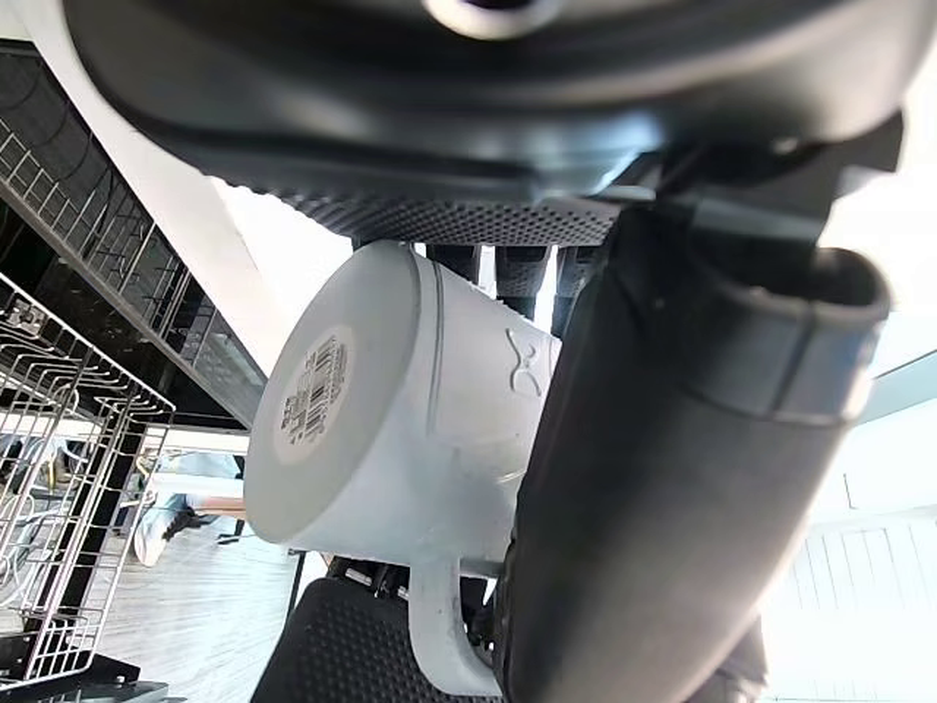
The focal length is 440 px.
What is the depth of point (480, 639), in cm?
9.5
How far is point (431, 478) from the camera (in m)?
0.08
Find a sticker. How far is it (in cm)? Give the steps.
Position in the image: (316, 391)
Edges: (289, 457), (343, 328)
Span in pixels = √((343 - 289)² + (457 - 328)²) = 140 px
Actual span ≈ 2.9 cm
Distance from the camera = focal length × actual span / span in pixels = 440 × 2.9 / 140 = 9.1 cm
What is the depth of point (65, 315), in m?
0.41
